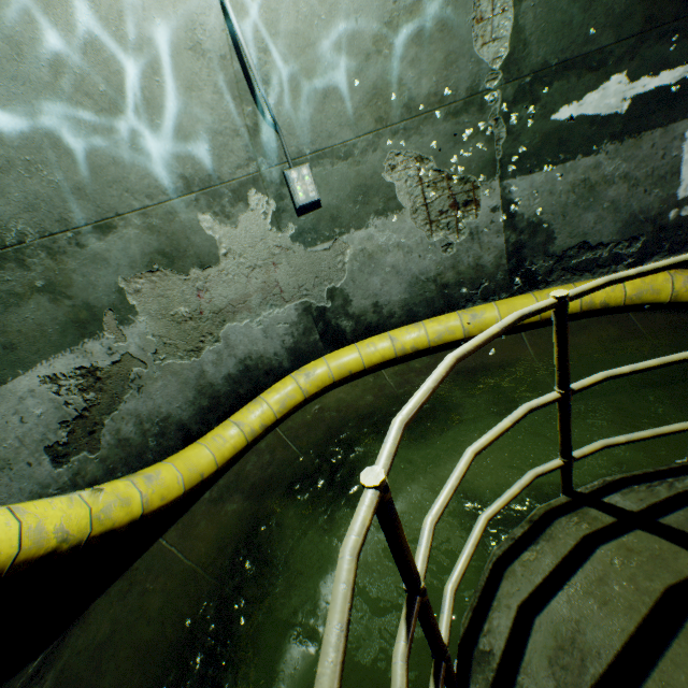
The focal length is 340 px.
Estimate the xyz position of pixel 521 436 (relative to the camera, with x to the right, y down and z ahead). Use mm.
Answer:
(1880, 983, 3635)

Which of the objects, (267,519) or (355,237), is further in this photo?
(355,237)

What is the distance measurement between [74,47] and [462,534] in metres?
4.73

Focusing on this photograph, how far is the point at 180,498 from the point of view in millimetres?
3361

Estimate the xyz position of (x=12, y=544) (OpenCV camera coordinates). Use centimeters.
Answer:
(-190, 115, 197)

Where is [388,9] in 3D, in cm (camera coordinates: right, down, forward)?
(40, -299, 307)

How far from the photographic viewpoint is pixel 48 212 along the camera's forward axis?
2.81m

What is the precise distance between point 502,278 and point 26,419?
5.35 meters

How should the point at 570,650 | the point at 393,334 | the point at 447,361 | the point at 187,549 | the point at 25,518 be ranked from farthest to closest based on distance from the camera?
the point at 393,334, the point at 187,549, the point at 25,518, the point at 570,650, the point at 447,361

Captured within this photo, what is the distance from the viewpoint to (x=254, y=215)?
3.94 m

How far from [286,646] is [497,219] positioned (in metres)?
4.87

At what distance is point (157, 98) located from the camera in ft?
9.62

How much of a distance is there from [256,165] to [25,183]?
197 centimetres

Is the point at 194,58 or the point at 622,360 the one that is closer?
the point at 194,58

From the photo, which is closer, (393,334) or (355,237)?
(355,237)

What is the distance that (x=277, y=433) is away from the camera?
172 inches

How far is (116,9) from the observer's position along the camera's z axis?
2379mm

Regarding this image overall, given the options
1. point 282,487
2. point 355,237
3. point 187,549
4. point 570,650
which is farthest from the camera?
point 355,237

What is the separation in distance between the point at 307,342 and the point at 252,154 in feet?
7.61

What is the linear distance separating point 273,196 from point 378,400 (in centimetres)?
282

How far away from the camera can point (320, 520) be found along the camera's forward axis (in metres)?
3.49

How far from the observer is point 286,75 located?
3.28m

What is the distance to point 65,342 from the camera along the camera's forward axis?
3.04m
